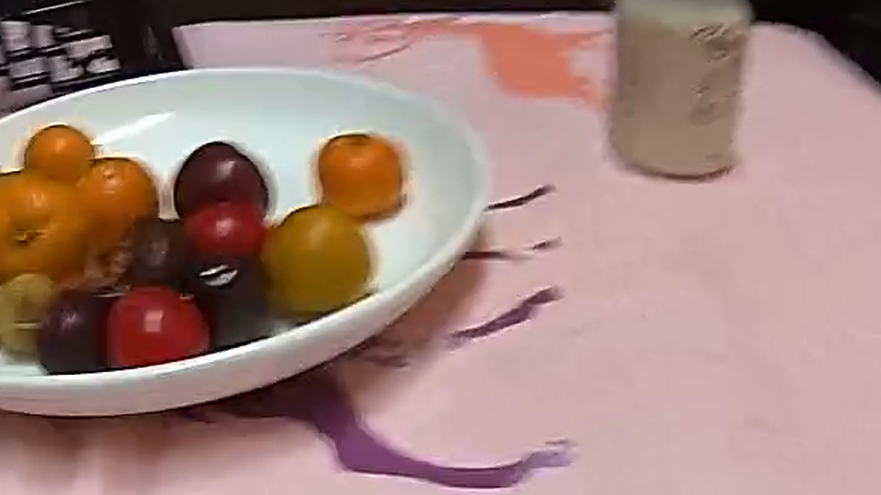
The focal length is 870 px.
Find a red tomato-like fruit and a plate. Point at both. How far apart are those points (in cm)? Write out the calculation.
Red tomato-like fruit: at (156, 324), depth ≈ 25.3 cm
Plate: at (156, 119), depth ≈ 42.8 cm
Gap across the image ≈ 11.4 cm
Depth gap = 42.8 - 25.3 = 17.5 cm
Straight-line distance = √(gap across the image² + depth gap²) = √(11.4² + 17.5²) = 20.9 cm
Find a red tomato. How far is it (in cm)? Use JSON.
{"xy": [227, 228], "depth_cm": 29.7}
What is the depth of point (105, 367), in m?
0.261
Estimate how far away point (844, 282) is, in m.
0.300
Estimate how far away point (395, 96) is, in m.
0.390
